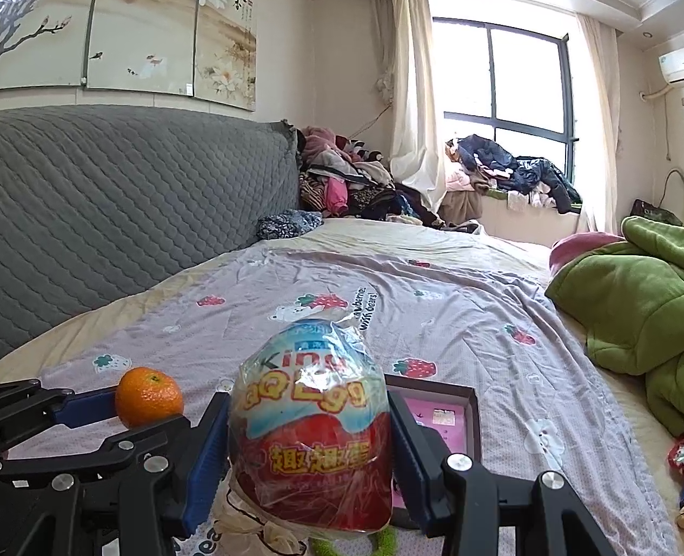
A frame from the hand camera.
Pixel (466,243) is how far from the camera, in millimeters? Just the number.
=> 1457
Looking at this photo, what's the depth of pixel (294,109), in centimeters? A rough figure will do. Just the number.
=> 234
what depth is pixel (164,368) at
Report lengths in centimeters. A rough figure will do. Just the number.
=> 49
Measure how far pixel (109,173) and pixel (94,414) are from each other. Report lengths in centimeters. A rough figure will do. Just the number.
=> 87
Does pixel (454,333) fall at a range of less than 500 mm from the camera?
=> no
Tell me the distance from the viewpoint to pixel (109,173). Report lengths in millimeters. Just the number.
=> 731
